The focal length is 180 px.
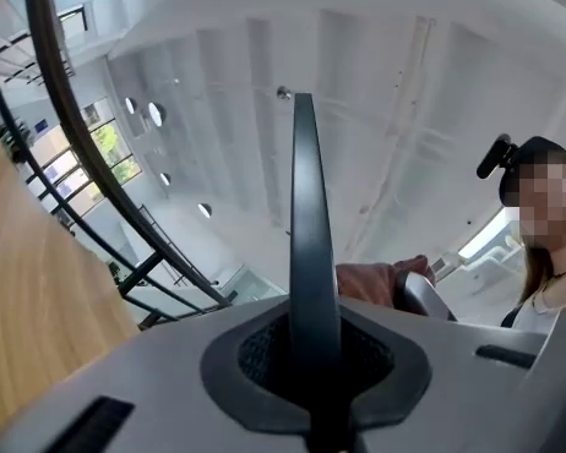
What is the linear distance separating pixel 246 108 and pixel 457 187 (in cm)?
413.9

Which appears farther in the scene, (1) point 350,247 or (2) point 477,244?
(1) point 350,247

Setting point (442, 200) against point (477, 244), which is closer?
point (477, 244)

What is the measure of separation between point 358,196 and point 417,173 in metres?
1.20

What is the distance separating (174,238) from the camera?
21.685 ft

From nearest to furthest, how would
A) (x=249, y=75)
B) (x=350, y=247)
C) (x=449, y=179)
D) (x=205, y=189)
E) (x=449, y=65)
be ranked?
(x=449, y=65)
(x=449, y=179)
(x=249, y=75)
(x=350, y=247)
(x=205, y=189)

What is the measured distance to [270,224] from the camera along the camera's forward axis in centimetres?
611.7

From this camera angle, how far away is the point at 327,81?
212.9cm

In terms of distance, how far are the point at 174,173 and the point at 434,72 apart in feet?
26.81

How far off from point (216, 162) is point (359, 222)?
14.924 feet

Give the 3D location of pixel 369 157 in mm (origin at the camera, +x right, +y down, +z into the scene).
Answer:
(1326, -1065, 2541)

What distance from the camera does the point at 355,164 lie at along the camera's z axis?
2805mm

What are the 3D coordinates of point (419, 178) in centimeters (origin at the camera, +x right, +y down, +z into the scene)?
(196.3, -67.0, 218.6)

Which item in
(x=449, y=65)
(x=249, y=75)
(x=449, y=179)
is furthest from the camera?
(x=249, y=75)

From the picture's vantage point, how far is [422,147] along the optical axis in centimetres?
188.5

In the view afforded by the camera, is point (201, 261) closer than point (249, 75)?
No

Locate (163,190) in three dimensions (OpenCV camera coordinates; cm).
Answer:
(-521.6, -144.6, 742.7)

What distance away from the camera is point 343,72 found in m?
1.90

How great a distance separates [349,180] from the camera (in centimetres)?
311.6

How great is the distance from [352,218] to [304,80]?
279.7cm

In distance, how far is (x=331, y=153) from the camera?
2995 millimetres

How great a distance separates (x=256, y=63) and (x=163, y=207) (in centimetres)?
659.3

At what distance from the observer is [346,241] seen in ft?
14.64
